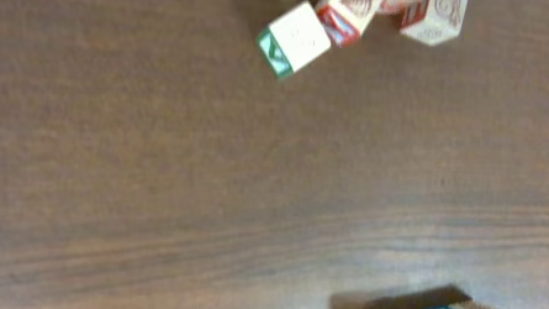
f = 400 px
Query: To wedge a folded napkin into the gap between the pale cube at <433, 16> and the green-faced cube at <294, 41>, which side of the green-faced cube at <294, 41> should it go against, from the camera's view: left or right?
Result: Right.
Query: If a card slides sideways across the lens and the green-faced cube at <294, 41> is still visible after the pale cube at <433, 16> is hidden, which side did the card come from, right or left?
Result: Right.
